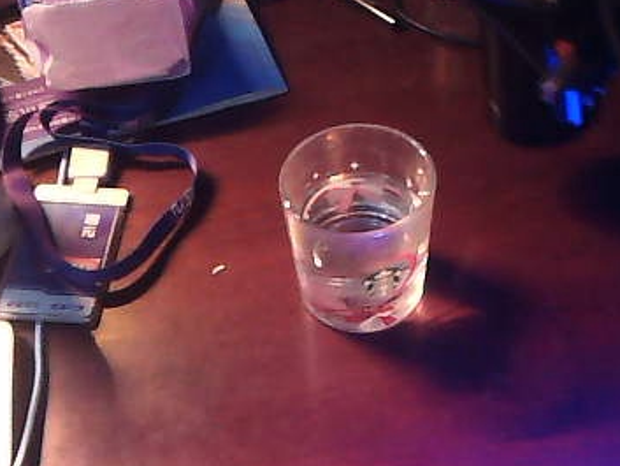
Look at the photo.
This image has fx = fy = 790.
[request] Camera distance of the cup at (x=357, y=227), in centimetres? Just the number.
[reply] 42
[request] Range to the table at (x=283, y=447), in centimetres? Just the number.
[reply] 40
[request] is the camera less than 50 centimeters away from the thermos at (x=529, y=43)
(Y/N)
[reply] Y
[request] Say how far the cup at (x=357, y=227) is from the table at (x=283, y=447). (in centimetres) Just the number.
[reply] 12
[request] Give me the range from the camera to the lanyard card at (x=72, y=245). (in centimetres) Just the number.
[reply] 50
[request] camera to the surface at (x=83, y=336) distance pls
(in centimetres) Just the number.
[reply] 46
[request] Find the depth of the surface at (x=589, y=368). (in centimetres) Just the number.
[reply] 42
